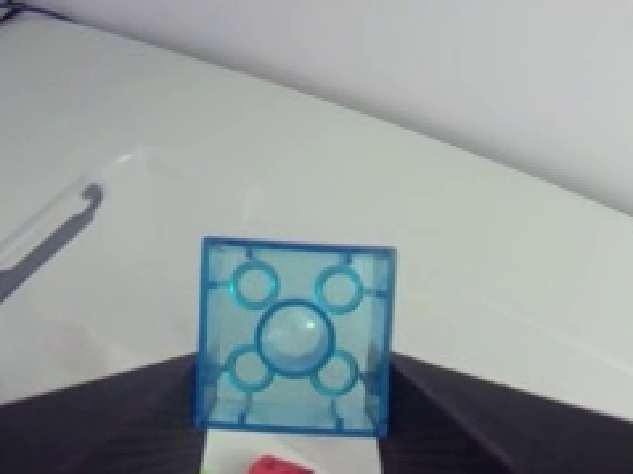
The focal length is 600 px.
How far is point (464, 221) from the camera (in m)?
0.477
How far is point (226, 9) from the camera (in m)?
0.599
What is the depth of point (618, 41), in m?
0.404
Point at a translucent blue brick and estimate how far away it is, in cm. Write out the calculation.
Location: (300, 342)
Endpoints: (199, 332), (390, 343)
Apparent span = sqrt((390 - 199)^2 + (343 - 332)^2) = 191 px
True span ≈ 3.1 cm
Depth = focal length * true span / apparent span = 600 * 3.1 / 191 = 9.7 cm
